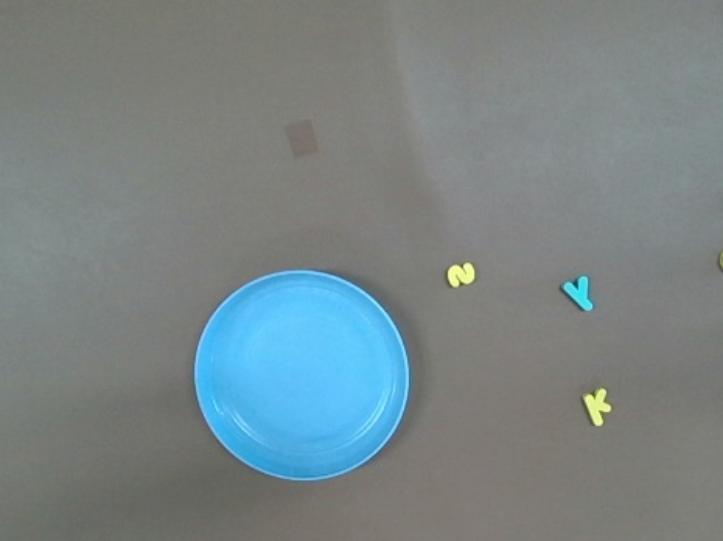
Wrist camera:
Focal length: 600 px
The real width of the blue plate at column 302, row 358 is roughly 19.7cm.
